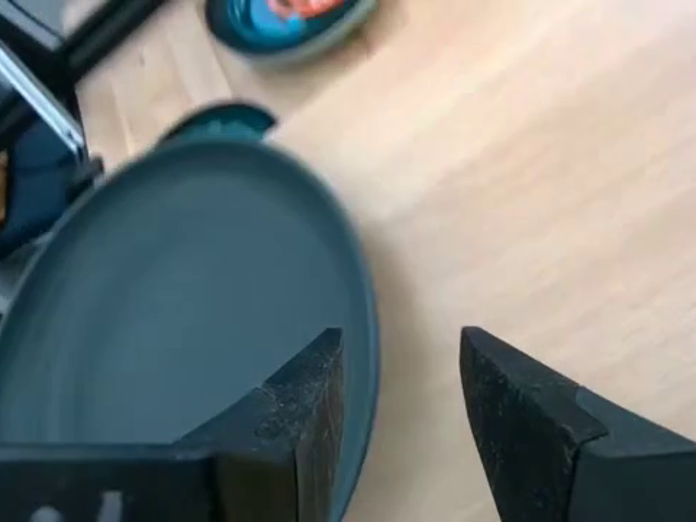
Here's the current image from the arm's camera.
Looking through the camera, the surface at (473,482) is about 14.1 centimetres away.
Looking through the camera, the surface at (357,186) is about 19.5 centimetres away.
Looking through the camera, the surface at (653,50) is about 15.9 centimetres away.
